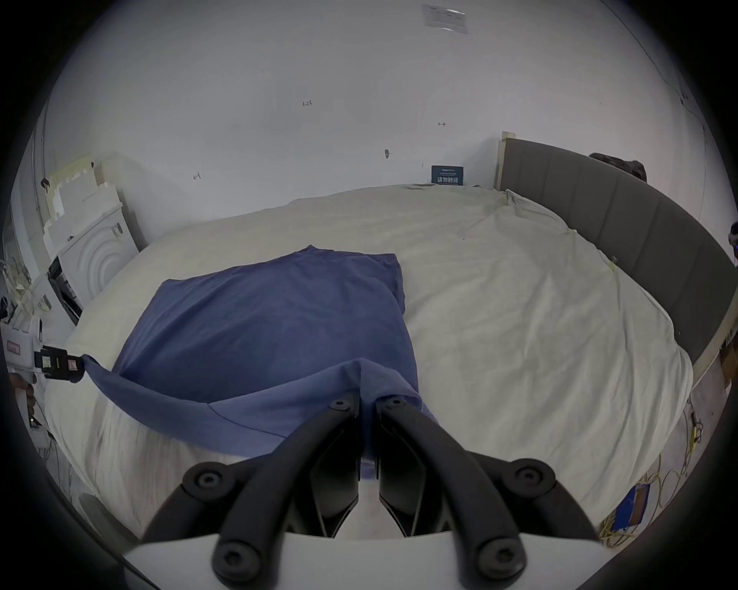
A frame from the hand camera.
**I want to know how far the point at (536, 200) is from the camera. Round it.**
65 centimetres

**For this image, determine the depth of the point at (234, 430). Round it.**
19 centimetres

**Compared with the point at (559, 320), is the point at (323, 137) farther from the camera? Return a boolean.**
true

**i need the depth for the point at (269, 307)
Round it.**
35 centimetres

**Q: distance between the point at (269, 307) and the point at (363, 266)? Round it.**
18 centimetres

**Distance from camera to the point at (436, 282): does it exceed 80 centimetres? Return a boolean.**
false

